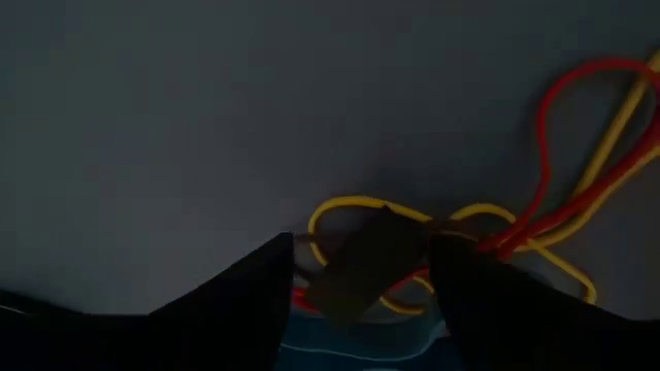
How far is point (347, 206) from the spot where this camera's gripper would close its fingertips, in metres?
0.018

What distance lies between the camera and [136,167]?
0.430ft

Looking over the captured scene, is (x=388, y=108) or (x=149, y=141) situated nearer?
(x=388, y=108)

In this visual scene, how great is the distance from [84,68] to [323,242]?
0.104m

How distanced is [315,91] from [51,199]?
136mm

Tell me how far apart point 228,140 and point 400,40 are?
6.5cm

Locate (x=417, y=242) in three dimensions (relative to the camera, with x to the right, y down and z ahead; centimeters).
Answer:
(2.8, 1.8, 11.1)

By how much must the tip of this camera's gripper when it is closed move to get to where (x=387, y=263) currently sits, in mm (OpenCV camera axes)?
(7, 7, 2)

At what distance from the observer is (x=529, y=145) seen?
0.324ft

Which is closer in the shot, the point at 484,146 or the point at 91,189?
the point at 484,146

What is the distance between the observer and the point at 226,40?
0.099m

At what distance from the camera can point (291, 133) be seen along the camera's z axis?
111 millimetres

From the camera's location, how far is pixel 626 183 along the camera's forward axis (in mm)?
99

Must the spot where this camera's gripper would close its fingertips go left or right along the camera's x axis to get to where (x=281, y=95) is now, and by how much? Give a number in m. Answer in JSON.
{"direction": "left", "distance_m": 0.027}

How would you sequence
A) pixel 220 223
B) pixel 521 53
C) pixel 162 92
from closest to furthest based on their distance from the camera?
pixel 521 53 < pixel 162 92 < pixel 220 223

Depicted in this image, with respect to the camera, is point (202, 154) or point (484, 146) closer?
point (484, 146)

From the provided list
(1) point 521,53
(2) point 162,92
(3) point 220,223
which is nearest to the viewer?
(1) point 521,53

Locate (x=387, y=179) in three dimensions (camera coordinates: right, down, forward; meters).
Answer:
(0.018, -0.002, 0.113)

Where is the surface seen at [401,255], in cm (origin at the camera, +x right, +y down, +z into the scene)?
(2.3, 2.2, 11.0)

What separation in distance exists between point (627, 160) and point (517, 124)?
0.105 feet

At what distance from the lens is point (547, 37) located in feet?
0.276

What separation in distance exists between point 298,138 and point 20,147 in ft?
0.397

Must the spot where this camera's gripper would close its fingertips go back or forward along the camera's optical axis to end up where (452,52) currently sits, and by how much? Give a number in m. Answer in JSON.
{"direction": "back", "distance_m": 0.019}

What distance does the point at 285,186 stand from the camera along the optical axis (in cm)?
12.2

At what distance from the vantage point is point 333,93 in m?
0.102

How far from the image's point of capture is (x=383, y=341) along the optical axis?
0.133 m

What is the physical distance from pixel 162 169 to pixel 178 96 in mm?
33
